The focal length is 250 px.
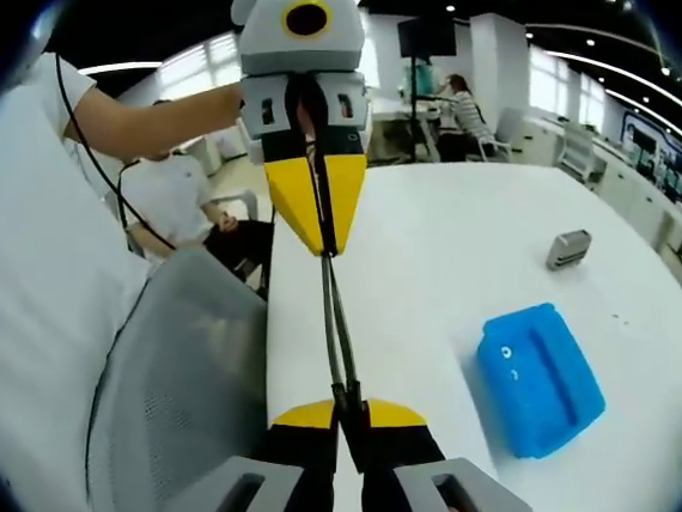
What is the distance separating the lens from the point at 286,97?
12.9 centimetres

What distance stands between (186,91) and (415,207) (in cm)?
469.3

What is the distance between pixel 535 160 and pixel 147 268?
362.8 cm

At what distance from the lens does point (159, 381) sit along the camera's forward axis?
19.1 cm

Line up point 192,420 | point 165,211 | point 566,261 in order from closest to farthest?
1. point 192,420
2. point 566,261
3. point 165,211

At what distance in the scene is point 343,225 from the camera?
109 millimetres

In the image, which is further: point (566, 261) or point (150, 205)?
point (150, 205)

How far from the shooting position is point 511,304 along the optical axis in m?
0.314

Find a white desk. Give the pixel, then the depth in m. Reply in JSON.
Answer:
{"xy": [442, 247], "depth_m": 0.431}

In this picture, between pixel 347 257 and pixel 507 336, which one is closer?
pixel 507 336

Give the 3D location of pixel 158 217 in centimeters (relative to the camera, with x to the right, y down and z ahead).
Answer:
(-73.7, -17.5, 82.9)

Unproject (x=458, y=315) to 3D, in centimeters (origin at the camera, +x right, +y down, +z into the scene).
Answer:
(16.3, 8.0, 31.7)

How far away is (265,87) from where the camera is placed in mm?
128

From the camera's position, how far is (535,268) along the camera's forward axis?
0.361 meters

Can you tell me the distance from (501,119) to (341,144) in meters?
2.526

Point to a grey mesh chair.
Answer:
[180, 379]

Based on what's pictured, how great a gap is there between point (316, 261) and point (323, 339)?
0.524 feet

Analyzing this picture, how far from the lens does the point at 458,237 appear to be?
0.449m

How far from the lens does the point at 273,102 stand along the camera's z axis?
12.4 centimetres

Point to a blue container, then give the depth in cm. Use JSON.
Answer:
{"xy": [540, 379], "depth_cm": 21.5}
